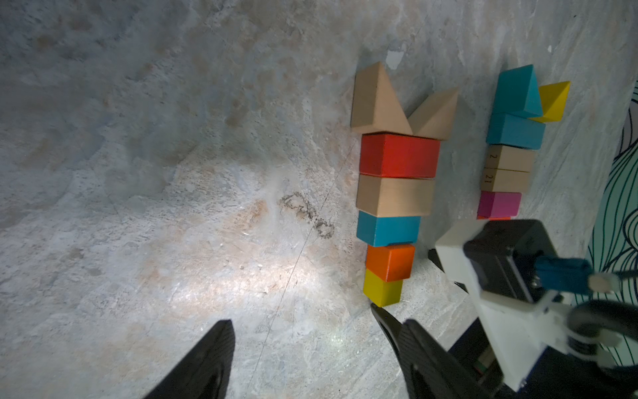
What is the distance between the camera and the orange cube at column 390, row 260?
About 0.189 m.

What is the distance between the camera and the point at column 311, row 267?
About 0.191 m.

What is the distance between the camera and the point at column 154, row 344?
About 0.151 m.

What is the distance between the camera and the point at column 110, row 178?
About 0.125 m.

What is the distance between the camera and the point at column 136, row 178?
About 0.130 m.

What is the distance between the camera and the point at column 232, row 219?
About 0.157 m.

